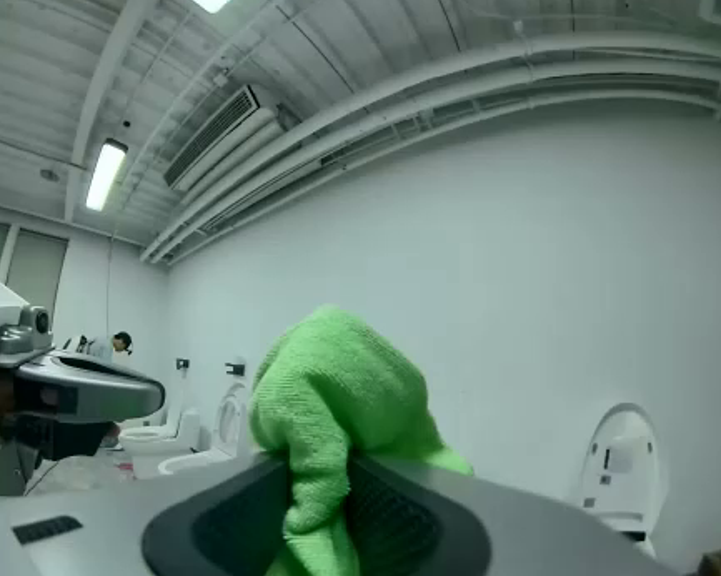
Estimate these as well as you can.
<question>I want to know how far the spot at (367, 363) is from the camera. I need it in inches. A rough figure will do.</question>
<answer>4 inches.</answer>
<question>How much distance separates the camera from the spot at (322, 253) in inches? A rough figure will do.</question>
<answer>68 inches.</answer>
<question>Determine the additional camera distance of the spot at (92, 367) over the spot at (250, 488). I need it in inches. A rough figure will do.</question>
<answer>3 inches.</answer>
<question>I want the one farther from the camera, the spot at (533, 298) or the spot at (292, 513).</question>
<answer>The spot at (533, 298).</answer>
